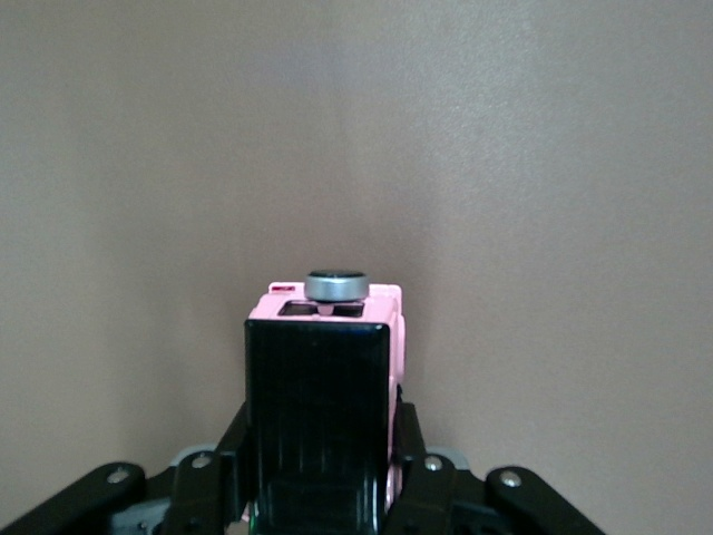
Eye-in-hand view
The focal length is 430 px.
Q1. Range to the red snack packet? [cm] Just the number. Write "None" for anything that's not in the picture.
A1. None

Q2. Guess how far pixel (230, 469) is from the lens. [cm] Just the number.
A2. 12.0

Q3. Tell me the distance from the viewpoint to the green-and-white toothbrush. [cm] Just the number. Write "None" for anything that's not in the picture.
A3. None

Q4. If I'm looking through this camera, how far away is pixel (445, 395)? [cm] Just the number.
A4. 17.7

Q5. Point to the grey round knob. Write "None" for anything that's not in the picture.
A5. (337, 287)

